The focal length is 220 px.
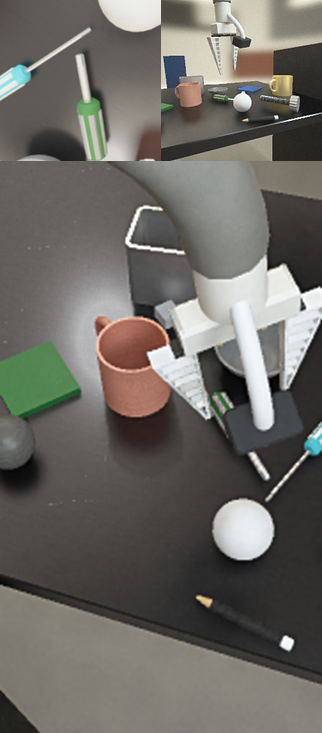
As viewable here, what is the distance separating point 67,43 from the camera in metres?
0.196

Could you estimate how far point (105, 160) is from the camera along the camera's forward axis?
0.249 meters

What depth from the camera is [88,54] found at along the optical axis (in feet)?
0.679

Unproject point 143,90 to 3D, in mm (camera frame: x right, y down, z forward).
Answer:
(60, 9, 207)

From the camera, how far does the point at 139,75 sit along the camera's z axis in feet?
0.664

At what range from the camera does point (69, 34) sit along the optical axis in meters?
0.204

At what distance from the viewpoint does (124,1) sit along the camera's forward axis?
13.3cm

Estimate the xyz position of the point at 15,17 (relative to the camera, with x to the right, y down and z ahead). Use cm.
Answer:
(-5.9, -5.7, 21.0)

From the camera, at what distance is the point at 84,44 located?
0.204 m

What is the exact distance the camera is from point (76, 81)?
220 millimetres

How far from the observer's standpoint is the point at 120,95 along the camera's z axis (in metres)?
0.214
